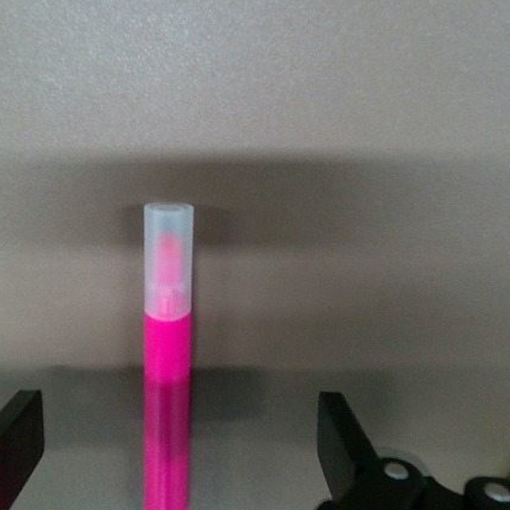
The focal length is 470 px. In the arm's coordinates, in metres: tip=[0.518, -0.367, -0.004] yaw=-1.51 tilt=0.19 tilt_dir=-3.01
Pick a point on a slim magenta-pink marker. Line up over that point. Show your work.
Slim magenta-pink marker: pixel (168, 343)
Where the gripper would land: (181, 402)
Error right in the image ≈ -0.003 m
Error up in the image ≈ 0.028 m
Image right, in the arm's axes = (cos(yaw), sin(yaw)) = (cos(-1.51), sin(-1.51)) = (0.061, -0.998)
Image up, in the arm's axes = (-sin(yaw), cos(yaw)) = (0.998, 0.061)
Move = error right * image right + error up * image up = -0.003 * (0.061, -0.998) + 0.028 * (0.998, 0.061) = (0.028, 0.005) m
Goal = tip + move = (0.518, -0.367) + (0.028, 0.005) = (0.546, -0.362) m
Length of the move = sqrt(0.028^2 + 0.005^2) = 0.028 m
Lined up before moving (within 0.02 m)? 0.028 >= 0.02, so no
